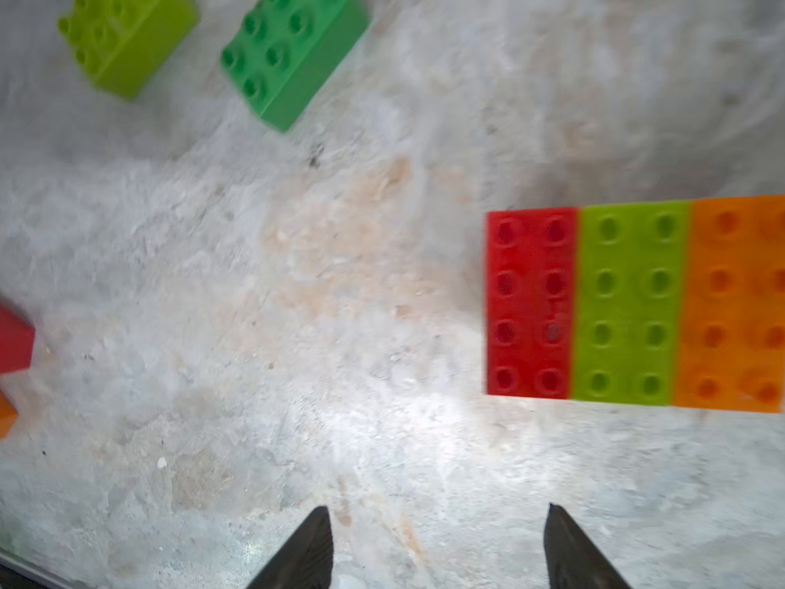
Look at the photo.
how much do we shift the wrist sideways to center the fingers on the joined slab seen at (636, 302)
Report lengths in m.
0.067 meters to the right
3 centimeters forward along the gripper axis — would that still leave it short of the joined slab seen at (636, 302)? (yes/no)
Yes
